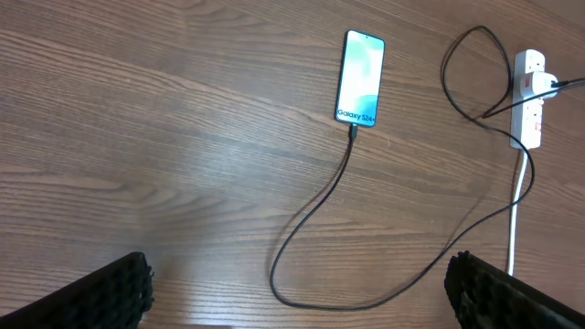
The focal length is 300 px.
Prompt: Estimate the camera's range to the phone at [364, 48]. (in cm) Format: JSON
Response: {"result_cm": 50.2}

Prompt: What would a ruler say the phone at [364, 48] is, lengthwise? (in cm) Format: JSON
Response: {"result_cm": 15.5}

